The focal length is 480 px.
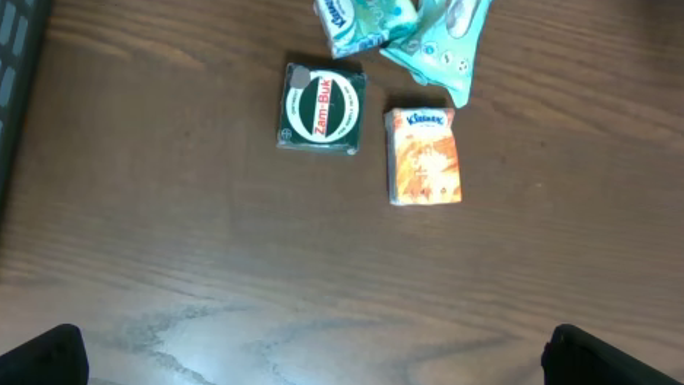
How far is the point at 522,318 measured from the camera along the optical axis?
0.401 meters

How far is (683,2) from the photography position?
0.442 m

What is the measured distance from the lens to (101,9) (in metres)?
0.361

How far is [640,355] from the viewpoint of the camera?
41.5cm

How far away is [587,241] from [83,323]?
413 millimetres

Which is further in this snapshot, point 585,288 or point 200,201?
point 585,288

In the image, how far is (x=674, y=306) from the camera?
422mm

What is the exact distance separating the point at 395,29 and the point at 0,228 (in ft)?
1.107

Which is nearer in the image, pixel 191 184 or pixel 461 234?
pixel 191 184

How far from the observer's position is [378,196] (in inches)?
15.28

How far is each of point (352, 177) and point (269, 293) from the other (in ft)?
0.373

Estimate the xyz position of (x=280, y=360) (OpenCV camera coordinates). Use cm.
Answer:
(-4.8, 13.2, 36.9)

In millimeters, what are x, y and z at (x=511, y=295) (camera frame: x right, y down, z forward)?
(139, 85, 401)

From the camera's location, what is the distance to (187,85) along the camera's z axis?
0.369 m

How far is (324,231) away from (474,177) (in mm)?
133

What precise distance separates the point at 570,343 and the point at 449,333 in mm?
317

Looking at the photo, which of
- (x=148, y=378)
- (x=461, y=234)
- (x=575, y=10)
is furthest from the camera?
(x=575, y=10)

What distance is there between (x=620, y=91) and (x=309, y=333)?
339 millimetres

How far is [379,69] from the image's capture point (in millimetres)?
394

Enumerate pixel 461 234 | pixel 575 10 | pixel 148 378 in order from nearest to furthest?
pixel 148 378 < pixel 461 234 < pixel 575 10

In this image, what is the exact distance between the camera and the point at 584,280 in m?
0.411

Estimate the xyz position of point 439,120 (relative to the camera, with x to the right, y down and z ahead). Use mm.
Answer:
(74, -55, 366)
